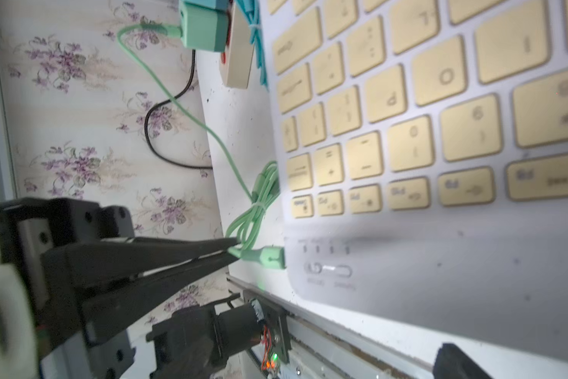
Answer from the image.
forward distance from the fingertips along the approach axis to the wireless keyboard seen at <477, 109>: 1.4 cm
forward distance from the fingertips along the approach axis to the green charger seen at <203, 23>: 28.4 cm
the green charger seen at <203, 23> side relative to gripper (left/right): Left
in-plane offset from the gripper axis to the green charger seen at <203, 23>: 13.1 cm left, 13.4 cm up
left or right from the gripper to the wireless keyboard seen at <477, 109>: Right
